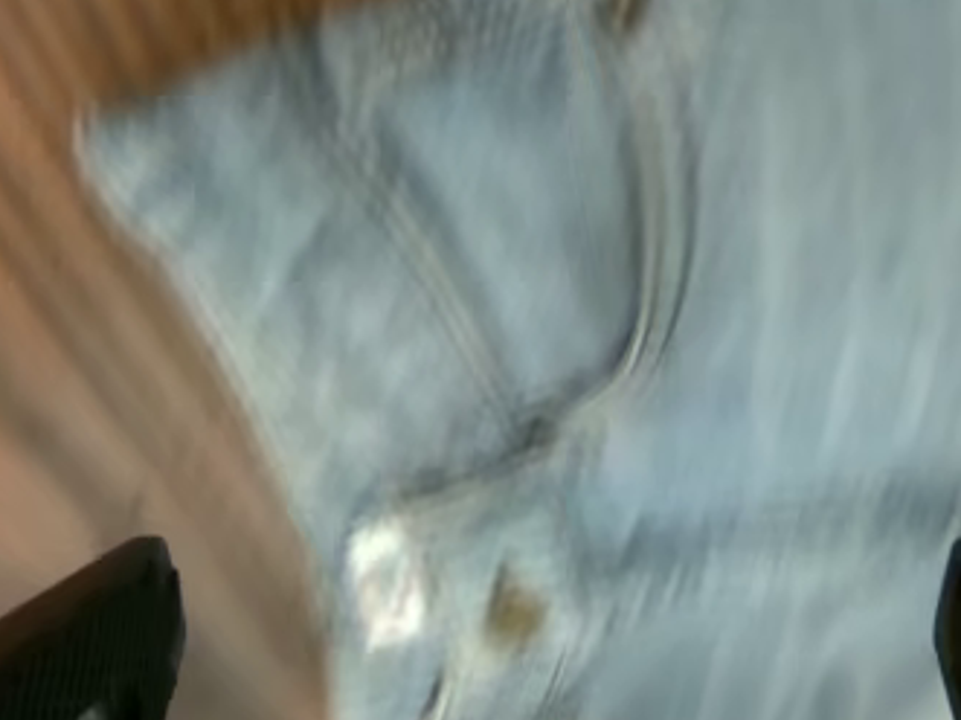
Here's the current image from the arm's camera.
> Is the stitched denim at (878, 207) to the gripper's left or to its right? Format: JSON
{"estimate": "right"}
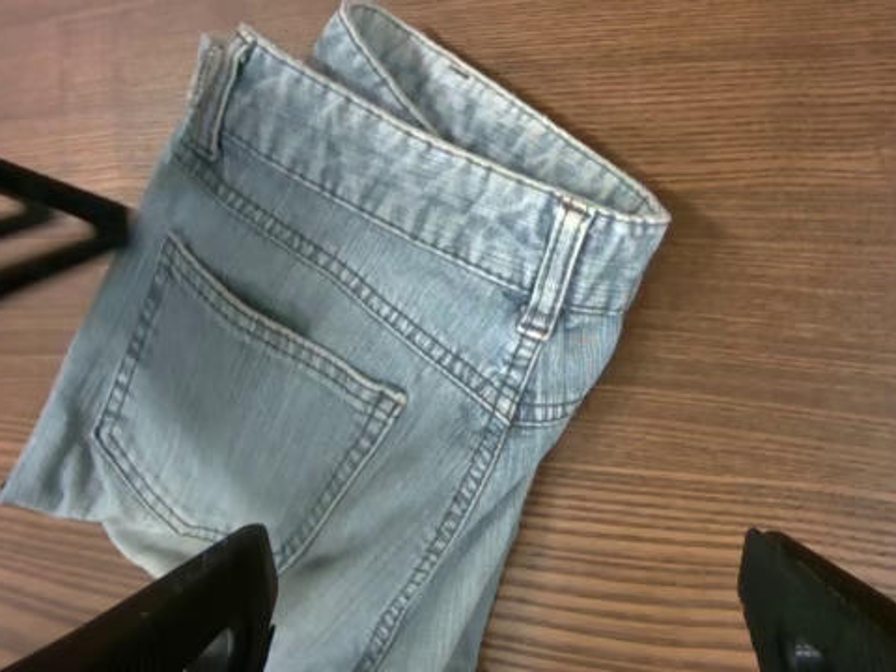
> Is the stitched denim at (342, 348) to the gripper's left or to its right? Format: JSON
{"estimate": "left"}
